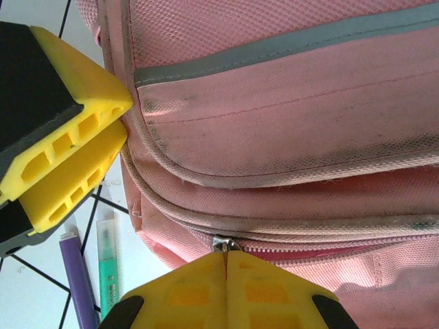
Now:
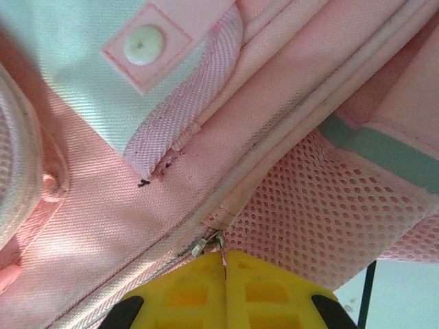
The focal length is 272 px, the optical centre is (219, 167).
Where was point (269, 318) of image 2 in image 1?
on the gripper
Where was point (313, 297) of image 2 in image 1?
on the gripper
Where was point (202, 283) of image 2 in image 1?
on the gripper
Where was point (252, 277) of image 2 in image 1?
on the gripper
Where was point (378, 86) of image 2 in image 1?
out of view
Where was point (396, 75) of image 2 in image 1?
out of view
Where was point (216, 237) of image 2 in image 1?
moved
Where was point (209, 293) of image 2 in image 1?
on the gripper
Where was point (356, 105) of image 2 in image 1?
out of view
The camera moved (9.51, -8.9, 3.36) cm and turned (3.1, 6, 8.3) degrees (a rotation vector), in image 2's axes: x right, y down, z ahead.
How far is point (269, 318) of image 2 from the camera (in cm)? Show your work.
Match in image 1: it moves with the camera, so can't triangulate
Depth ≈ 5.8 cm
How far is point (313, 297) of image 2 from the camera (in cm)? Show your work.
Match in image 1: it moves with the camera, so can't triangulate
Depth ≈ 6.1 cm
